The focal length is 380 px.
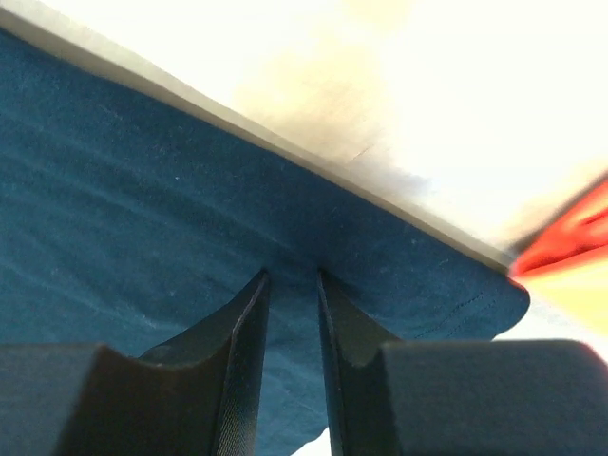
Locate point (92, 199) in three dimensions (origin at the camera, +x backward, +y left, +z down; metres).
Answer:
(-0.131, 0.075, -0.011)

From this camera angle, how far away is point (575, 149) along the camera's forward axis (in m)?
0.114

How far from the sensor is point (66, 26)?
0.098 metres

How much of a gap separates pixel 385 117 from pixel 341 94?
0.58 inches

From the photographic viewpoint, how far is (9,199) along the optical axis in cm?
13.3

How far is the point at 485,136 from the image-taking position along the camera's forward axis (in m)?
0.113

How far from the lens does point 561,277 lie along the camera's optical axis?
124 millimetres

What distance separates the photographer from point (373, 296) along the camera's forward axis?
148 millimetres

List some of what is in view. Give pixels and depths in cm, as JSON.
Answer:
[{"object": "cloth", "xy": [190, 209], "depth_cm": 13.1}]

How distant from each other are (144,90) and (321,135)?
5.4cm

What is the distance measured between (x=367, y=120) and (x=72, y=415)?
0.328ft

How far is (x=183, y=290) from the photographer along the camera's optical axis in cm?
15.3

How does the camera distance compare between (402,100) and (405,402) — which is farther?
(402,100)

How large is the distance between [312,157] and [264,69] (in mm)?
30

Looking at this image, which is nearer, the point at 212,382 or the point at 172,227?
the point at 212,382

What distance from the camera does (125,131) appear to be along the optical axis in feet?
0.381

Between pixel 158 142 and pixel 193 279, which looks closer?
pixel 158 142

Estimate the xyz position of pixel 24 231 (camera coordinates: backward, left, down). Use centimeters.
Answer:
(-14.1, 10.7, 0.0)
